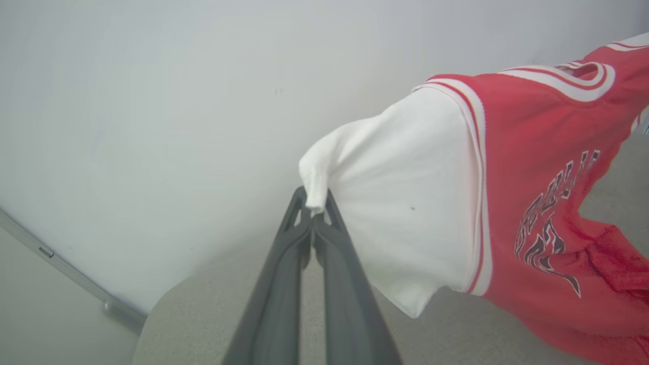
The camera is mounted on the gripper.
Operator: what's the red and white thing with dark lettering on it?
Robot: a piece of clothing, looks like a jersey
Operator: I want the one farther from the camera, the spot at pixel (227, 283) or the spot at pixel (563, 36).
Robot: The spot at pixel (563, 36).
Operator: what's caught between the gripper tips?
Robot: A corner of the white fabric is pinched between the gripper tips.
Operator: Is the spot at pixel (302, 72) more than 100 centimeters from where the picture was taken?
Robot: No.
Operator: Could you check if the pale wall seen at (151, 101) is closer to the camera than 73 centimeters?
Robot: Yes.
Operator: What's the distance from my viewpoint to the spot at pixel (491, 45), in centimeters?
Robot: 59.2 centimeters.
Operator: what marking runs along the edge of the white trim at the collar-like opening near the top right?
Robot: thin red stripes
